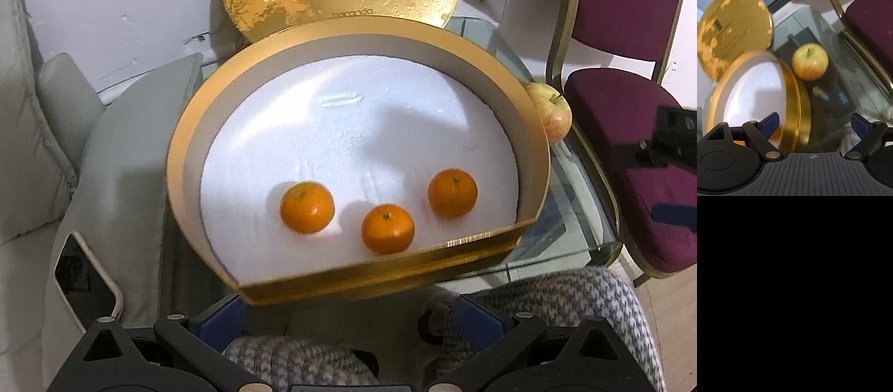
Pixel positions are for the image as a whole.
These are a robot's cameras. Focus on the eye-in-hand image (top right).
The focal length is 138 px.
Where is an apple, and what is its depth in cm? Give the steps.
Position in the image: (810, 61)
Edges: (800, 46), (820, 78)
Apparent size = √((820 − 800)² + (78 − 46)²) = 38 px
Real size ≈ 7.9 cm
Distance from the camera = focal length × real size ÷ apparent size = 138 × 7.9 ÷ 38 = 28.7 cm
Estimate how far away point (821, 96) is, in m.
0.30
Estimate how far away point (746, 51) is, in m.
0.42
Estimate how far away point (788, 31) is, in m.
0.48
